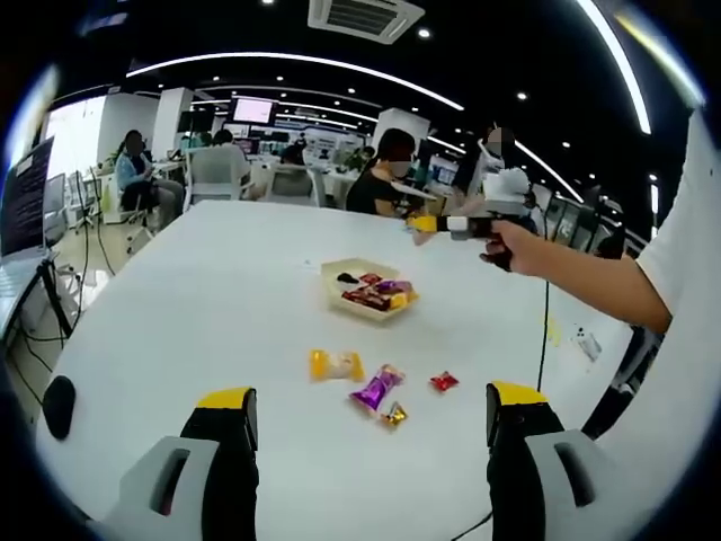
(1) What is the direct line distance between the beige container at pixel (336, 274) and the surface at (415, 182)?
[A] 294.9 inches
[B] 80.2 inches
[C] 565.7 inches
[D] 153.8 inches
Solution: [D]
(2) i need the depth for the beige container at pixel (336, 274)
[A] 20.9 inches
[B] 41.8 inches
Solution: [A]
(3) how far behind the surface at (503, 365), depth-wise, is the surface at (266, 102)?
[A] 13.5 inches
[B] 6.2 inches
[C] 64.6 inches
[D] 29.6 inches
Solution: [C]
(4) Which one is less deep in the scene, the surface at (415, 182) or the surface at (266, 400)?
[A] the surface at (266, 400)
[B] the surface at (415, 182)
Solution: [A]
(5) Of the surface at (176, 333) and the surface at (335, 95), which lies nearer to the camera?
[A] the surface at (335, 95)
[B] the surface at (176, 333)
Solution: [B]
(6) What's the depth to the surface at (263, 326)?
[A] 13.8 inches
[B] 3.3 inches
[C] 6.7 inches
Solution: [A]
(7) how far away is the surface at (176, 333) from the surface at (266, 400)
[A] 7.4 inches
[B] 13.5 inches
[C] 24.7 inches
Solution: [A]
